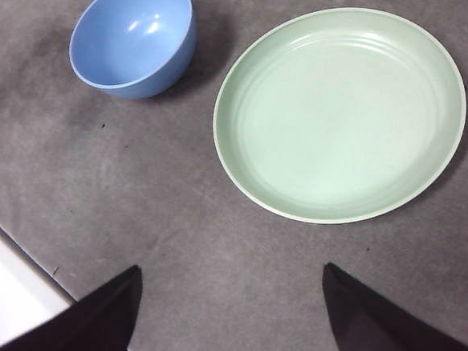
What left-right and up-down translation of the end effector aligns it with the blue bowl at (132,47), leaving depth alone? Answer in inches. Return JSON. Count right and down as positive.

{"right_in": -4.5, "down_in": -2.9}

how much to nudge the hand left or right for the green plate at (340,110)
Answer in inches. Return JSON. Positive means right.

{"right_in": 3.8}

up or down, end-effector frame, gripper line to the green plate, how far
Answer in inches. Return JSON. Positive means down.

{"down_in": -0.8}

